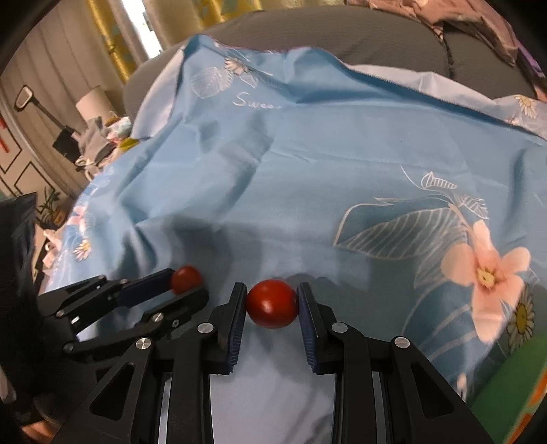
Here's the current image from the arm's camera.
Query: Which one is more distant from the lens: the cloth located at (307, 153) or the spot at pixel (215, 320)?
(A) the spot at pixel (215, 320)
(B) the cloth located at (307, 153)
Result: (B)
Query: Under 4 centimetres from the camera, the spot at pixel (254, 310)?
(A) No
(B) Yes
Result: (A)
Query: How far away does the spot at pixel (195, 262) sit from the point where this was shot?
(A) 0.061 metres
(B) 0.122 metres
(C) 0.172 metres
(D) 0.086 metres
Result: (C)
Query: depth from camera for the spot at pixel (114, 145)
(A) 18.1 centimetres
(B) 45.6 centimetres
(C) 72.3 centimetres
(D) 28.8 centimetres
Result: (B)
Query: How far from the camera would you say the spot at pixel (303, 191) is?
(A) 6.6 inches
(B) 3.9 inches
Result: (A)
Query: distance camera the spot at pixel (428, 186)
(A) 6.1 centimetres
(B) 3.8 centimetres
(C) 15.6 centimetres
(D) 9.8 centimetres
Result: (C)
